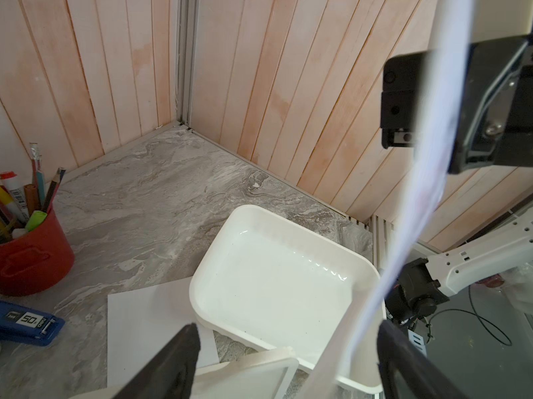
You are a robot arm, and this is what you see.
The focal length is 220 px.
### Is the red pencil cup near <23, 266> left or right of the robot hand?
left

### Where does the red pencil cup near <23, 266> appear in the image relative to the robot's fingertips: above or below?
above

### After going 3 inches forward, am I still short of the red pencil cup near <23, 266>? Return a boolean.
true

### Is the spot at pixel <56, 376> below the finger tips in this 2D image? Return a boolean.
true

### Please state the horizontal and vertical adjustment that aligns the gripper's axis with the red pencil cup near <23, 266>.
12.9 inches to the left, 4.0 inches down

